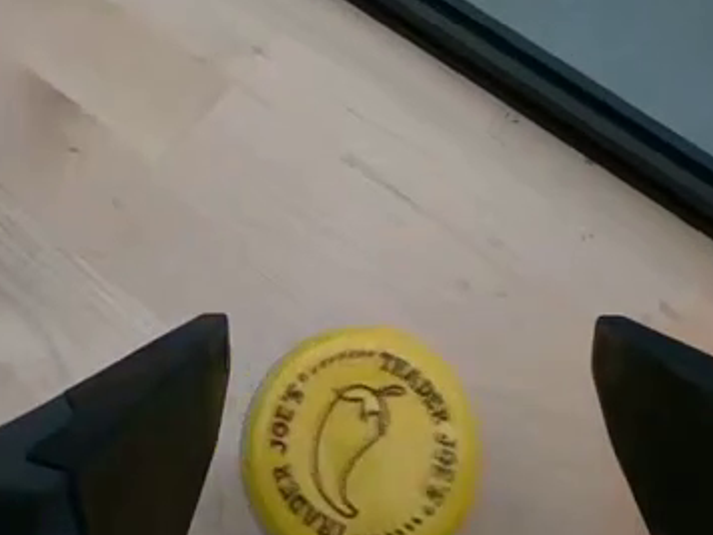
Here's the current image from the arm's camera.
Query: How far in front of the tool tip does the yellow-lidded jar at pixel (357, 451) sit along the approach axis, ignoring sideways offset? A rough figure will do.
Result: approx. 0.01 m
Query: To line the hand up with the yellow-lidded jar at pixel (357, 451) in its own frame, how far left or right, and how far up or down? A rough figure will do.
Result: 0.01 m to the left; 0.03 m down
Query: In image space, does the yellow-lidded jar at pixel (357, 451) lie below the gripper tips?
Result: yes
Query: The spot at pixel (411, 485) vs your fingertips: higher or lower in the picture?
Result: lower
